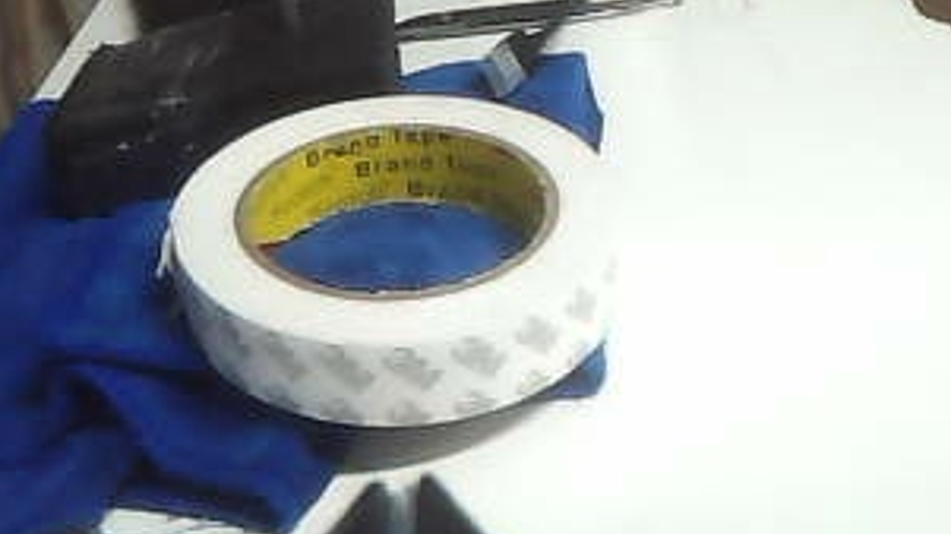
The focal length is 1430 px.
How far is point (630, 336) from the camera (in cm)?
38.0
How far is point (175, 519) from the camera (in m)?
0.35
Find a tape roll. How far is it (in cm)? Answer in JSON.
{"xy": [466, 349], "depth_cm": 32.5}
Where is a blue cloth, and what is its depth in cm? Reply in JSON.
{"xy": [36, 390], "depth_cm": 38.7}
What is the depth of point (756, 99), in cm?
46.4
